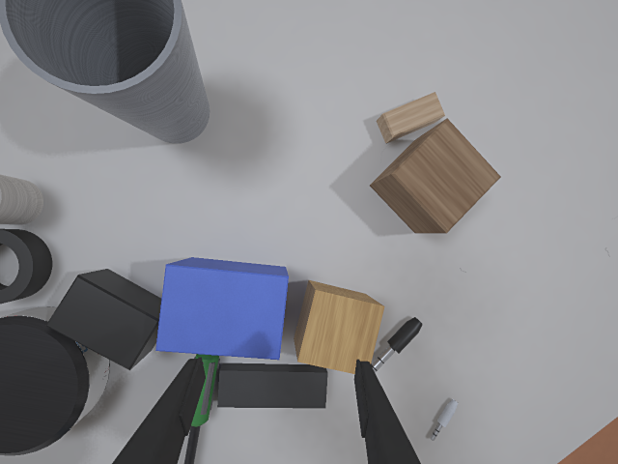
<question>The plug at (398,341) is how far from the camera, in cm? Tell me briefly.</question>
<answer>The plug at (398,341) sits 24.8 cm from the camera.</answer>
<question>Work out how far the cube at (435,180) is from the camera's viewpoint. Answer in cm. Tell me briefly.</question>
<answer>Measured from the camera, the cube at (435,180) is 20.9 cm away.</answer>
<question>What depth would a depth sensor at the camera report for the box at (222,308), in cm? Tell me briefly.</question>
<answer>Seen from the camera, the box at (222,308) lies at a depth of 18.8 cm.</answer>
